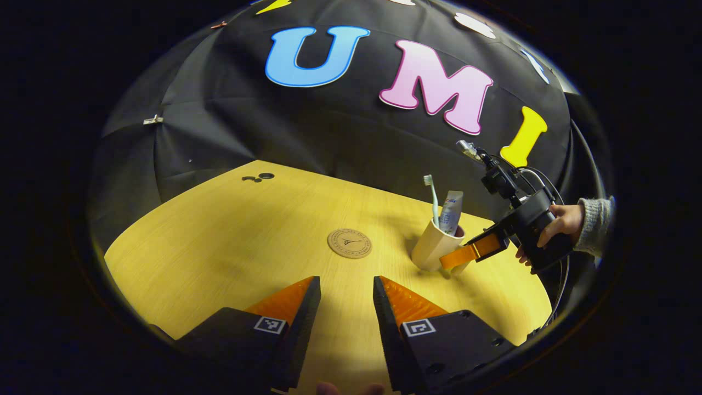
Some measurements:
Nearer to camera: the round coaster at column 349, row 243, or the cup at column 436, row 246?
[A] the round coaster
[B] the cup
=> B
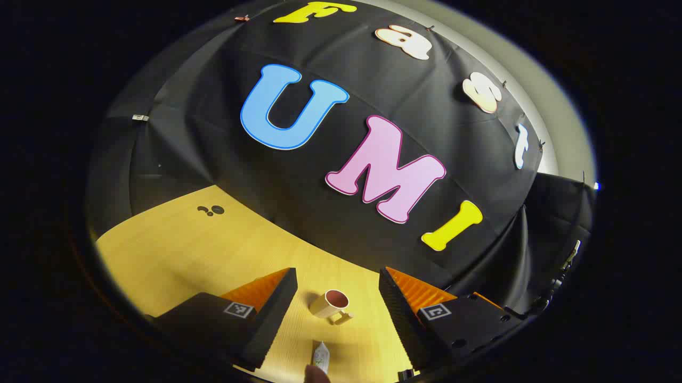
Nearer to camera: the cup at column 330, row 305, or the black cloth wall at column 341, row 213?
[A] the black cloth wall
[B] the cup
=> B
